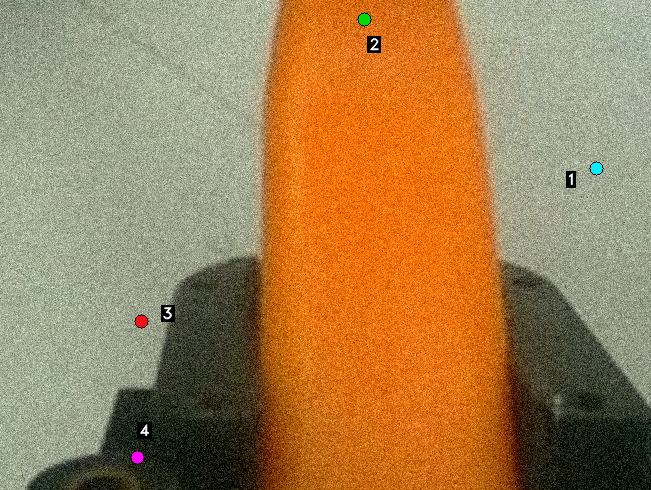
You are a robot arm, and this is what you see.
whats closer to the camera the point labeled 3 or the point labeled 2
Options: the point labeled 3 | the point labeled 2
the point labeled 2
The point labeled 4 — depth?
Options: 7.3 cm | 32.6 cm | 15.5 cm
7.3 cm
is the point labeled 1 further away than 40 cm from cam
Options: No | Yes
No
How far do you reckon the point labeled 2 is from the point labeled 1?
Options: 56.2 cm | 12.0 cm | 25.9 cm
12.0 cm
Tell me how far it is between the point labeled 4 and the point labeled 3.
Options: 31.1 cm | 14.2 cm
14.2 cm
